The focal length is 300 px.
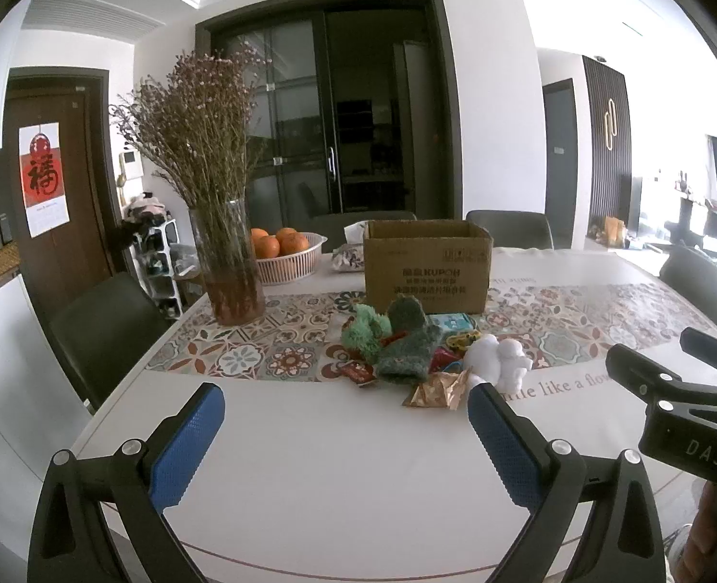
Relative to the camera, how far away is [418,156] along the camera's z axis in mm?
1723

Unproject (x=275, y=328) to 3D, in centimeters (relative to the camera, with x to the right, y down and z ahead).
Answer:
(-15.7, 7.0, 54.0)

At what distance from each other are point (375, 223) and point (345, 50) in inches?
62.61

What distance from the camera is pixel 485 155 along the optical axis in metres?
1.479

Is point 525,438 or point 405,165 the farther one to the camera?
point 405,165

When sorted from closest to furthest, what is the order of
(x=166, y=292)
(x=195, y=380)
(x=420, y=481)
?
(x=420, y=481) → (x=195, y=380) → (x=166, y=292)

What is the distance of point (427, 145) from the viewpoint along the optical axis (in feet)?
5.527

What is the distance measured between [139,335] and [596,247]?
332.3cm

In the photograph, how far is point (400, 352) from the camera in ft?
1.269

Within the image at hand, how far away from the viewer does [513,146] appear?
1439 millimetres

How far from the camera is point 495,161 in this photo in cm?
148.9

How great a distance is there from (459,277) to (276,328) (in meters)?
0.349

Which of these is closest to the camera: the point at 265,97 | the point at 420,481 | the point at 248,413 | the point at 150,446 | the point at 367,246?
the point at 150,446

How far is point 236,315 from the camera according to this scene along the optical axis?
1.817 ft

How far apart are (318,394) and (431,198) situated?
1.720 meters

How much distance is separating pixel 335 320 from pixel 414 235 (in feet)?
0.809

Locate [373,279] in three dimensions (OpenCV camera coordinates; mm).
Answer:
(27, -22, 522)

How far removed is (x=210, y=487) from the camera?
241mm

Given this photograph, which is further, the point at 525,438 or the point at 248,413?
the point at 248,413

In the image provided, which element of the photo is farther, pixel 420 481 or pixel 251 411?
pixel 251 411

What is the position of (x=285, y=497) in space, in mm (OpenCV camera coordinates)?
(-72, 208, 240)

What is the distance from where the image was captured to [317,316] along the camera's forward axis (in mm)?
573

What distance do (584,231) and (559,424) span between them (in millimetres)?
3058
